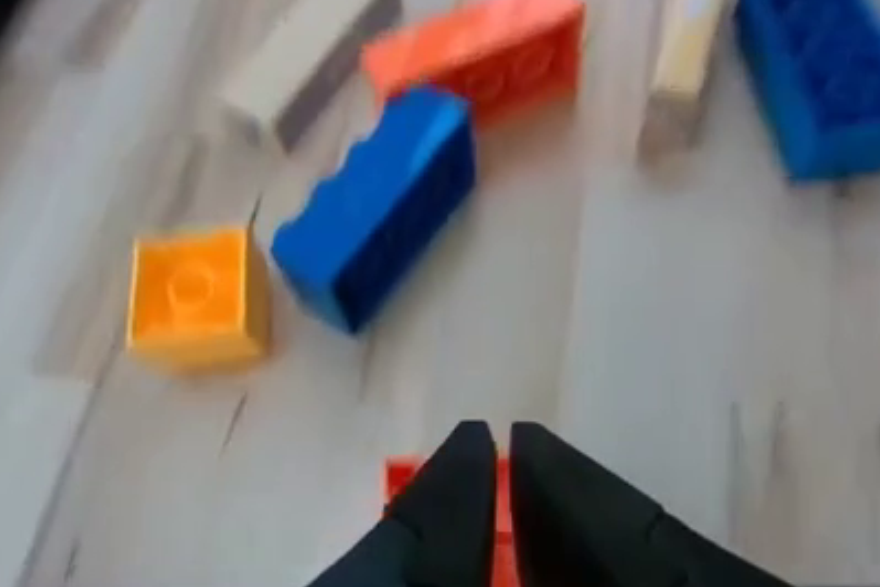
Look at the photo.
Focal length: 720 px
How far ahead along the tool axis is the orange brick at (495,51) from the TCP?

4.9 inches

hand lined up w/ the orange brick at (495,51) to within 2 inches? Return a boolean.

false

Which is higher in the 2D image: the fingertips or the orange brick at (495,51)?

the orange brick at (495,51)

